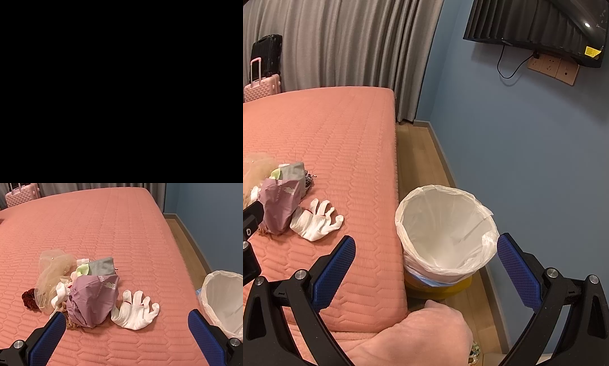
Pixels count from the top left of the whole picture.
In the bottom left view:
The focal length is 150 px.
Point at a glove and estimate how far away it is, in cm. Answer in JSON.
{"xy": [136, 314], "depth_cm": 34.7}
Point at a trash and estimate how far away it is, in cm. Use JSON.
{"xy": [85, 291], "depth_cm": 29.1}
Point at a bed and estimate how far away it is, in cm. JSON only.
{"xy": [100, 226], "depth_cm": 70.7}
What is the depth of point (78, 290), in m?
0.292
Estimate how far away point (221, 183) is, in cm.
80.1
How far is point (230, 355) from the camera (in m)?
0.058
